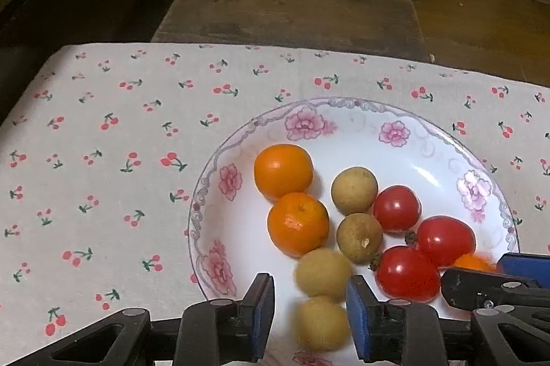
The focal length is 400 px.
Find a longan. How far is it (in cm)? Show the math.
Position in the image: (322, 324)
Edge pixels: (319, 297), (324, 353)
Apparent span = √((324 − 319)² + (353 − 297)²) = 56 px
Actual span ≈ 2.7 cm
Depth = focal length × actual span ÷ apparent span = 400 × 2.7 ÷ 56 = 19.3 cm
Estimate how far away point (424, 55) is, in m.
0.380
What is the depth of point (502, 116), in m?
0.324
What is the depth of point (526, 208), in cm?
27.2
